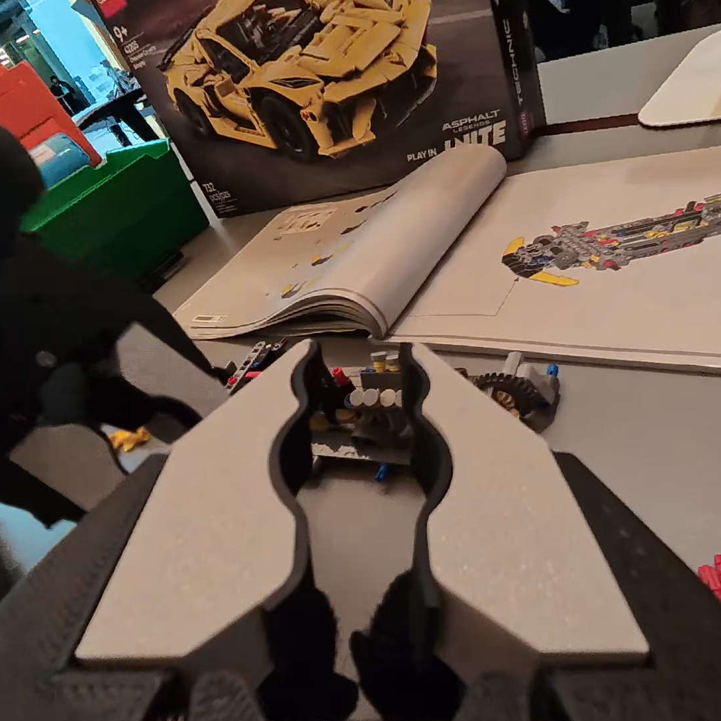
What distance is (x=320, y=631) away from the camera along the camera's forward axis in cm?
19.9

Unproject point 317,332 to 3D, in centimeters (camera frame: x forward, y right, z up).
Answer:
(37.4, -2.9, 1.6)

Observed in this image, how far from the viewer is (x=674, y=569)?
0.070 meters

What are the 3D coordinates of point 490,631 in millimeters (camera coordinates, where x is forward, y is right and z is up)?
(63, 16, -34)

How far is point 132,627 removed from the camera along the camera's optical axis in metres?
0.064

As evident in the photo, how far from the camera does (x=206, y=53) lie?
524mm

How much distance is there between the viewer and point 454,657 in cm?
6.9

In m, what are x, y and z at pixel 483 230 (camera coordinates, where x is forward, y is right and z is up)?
(0.375, 0.085, 0.086)

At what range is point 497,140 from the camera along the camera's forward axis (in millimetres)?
444

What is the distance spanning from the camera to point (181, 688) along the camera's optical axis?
0.197 ft

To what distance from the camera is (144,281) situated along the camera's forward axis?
57.4 cm

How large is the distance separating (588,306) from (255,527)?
0.796 ft

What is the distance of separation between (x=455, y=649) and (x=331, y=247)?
405 mm

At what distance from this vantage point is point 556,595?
67 millimetres
